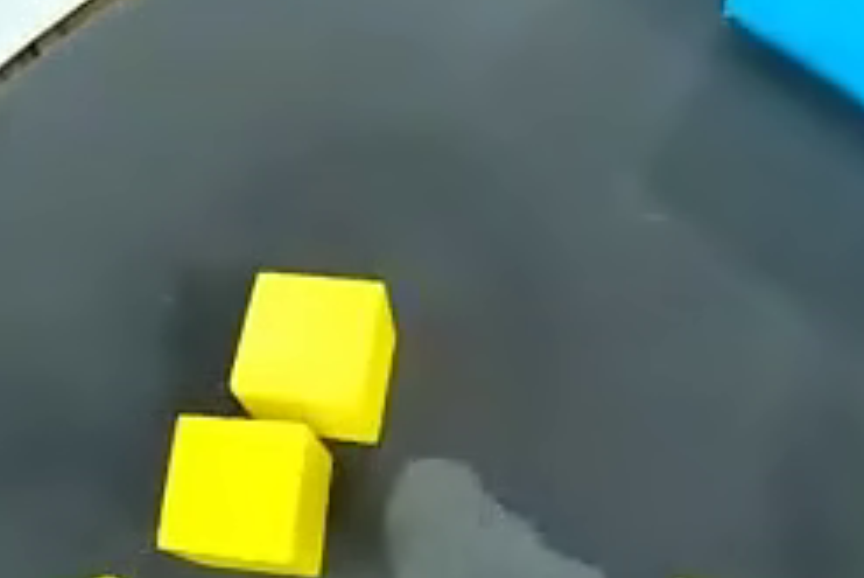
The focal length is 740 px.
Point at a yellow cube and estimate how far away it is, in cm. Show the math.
Position in the image: (313, 359)
Edge pixels: (304, 421), (324, 279)
Apparent size = √((324 - 304)² + (421 - 279)²) = 143 px
Physical size ≈ 3.3 cm
Distance from the camera = focal length × physical size / apparent size = 740 × 3.3 / 143 = 17.1 cm
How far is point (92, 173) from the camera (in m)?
0.231
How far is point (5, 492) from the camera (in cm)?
18.5
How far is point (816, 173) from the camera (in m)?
0.203
